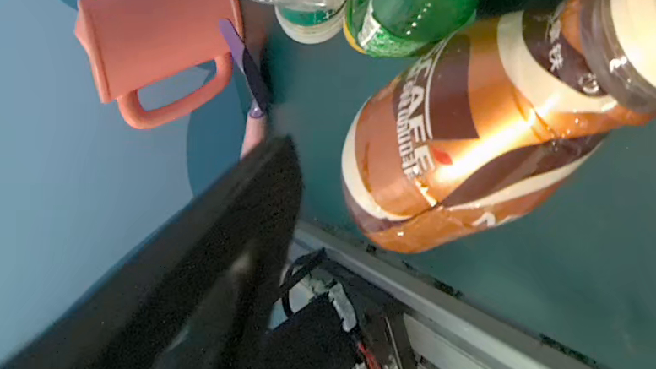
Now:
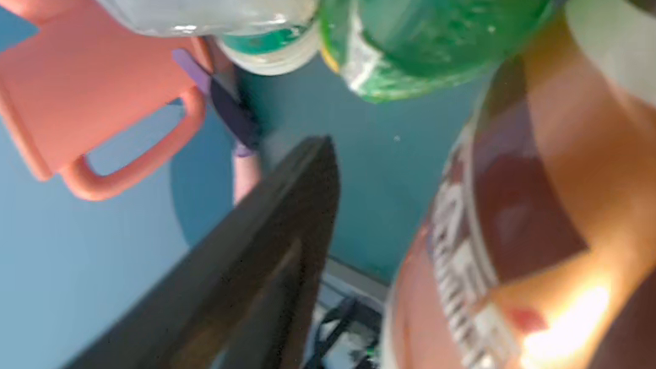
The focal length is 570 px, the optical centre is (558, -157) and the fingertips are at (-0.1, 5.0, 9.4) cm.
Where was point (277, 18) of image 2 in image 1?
[321, 2]
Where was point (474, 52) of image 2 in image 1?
[423, 32]
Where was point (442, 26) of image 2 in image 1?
[410, 16]
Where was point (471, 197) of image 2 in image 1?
[427, 96]
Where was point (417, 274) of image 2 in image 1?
[382, 114]
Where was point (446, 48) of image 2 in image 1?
[410, 28]
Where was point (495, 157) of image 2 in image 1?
[443, 82]
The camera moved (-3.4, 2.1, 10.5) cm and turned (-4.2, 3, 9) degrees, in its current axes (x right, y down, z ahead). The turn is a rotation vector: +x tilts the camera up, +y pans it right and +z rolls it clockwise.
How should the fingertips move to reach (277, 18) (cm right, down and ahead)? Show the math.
Match in image 1: (321, 2)
Lens distortion: small, but non-square pixels can throw off triangulation
Depth ≈ 16.2 cm
Right of the camera ≈ -8.0 cm
Down from the camera ≈ 4.7 cm
From the fingertips = (right, down, depth) - fingertips = (-8.0, 4.7, 16.2) - (-0.1, 5.0, 9.4) = (-7.9, -0.3, 6.8) cm
Would closing now pinch that exact spot? no
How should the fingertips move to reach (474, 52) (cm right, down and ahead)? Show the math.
Match in image 1: (423, 32)
Lens distortion: small, but non-square pixels can throw off triangulation
Depth ≈ 9.3 cm
Right of the camera ≈ -1.4 cm
Down from the camera ≈ 3.2 cm
From the fingertips = (right, down, depth) - fingertips = (-1.4, 3.2, 9.3) - (-0.1, 5.0, 9.4) = (-1.3, -1.8, -0.1) cm
Would closing now pinch that exact spot? maybe
